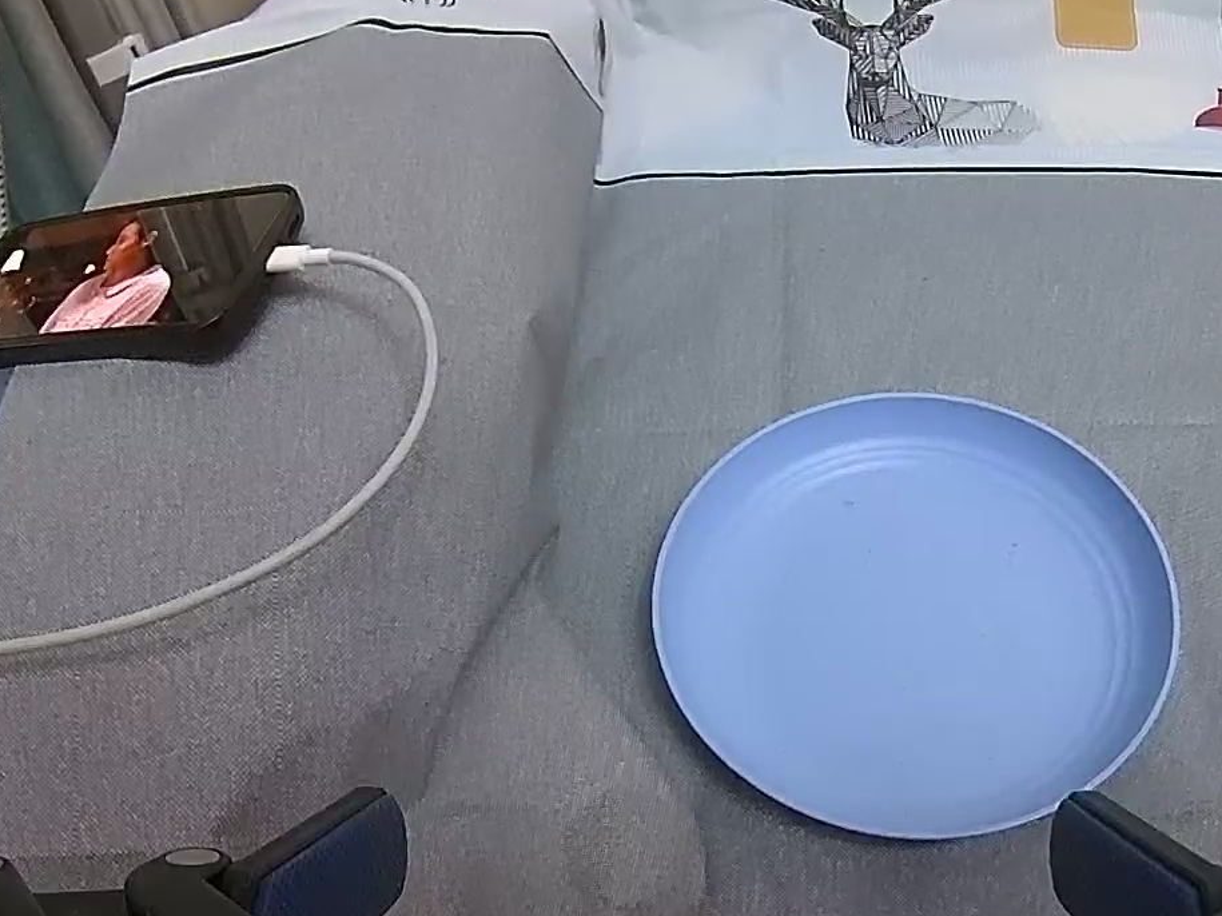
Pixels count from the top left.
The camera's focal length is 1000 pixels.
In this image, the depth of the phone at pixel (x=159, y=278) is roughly 29.0 centimetres.
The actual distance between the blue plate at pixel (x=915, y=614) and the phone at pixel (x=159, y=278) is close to 30.6 centimetres.
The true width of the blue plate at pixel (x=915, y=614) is 19.9 centimetres.
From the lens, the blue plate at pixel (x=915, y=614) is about 38.0 centimetres away.
